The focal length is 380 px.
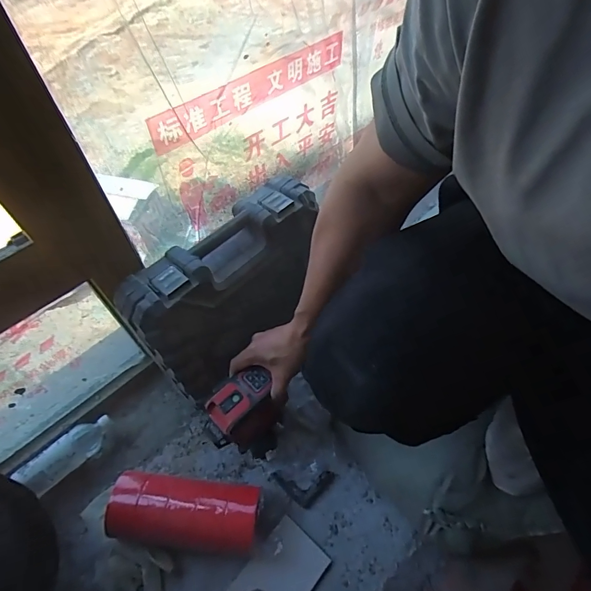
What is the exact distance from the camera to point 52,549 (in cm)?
58.7

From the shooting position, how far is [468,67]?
0.675 feet

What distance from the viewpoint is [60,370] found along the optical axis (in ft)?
2.15

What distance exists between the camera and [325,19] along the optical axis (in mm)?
629

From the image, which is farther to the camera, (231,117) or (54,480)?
(54,480)

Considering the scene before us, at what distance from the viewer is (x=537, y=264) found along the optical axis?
274 mm

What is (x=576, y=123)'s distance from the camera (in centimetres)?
19.2

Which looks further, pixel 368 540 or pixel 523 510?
pixel 368 540

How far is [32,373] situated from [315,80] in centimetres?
69.3

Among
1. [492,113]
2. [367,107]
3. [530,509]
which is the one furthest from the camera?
[367,107]

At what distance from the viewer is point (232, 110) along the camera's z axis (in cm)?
59.1

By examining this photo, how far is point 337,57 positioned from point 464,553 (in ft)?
2.81

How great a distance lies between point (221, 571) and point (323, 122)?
2.756ft

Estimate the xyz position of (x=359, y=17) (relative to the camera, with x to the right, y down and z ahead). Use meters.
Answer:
(0.112, -0.487, 0.666)

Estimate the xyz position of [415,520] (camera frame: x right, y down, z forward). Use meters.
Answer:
(0.210, 0.394, 0.666)

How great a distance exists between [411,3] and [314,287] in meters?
0.31

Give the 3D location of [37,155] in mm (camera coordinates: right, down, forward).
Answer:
(-300, -163, 443)

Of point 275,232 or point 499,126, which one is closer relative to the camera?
point 499,126

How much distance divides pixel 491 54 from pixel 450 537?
0.64m

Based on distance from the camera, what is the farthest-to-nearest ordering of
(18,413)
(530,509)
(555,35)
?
(18,413)
(530,509)
(555,35)

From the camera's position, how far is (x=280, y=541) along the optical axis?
2.113 feet

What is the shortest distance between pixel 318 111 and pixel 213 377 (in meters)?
0.54

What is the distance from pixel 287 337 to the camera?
1.786ft
